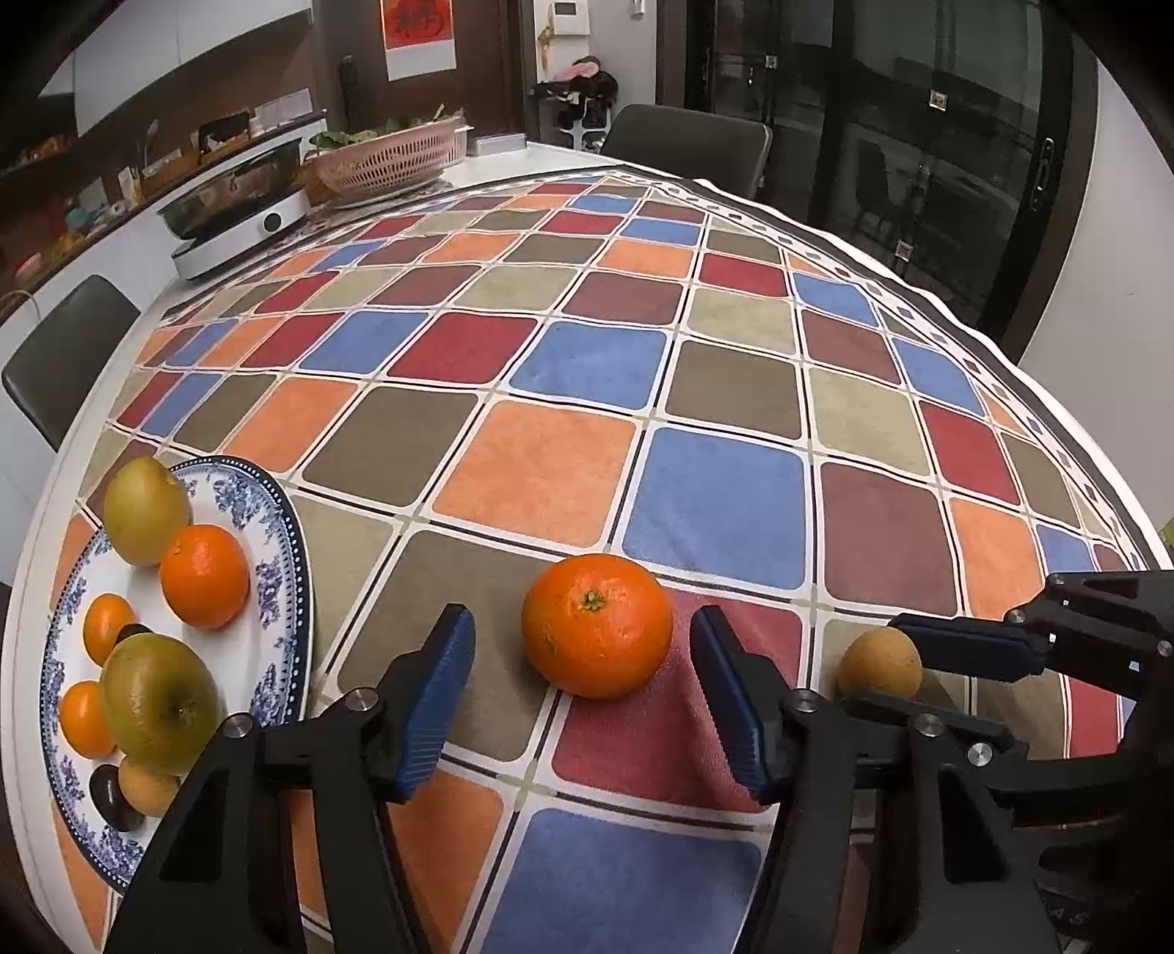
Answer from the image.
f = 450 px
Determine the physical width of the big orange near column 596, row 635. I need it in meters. I'd say 0.040 m.
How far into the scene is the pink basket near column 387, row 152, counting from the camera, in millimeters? It's roughly 430 mm from the lens.
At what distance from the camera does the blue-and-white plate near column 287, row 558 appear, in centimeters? I'd say 13.8 cm.
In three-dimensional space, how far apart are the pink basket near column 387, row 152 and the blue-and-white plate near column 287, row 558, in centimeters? roughly 58.9 cm
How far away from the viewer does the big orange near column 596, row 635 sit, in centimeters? The camera is 10.6 cm from the big orange near column 596, row 635.
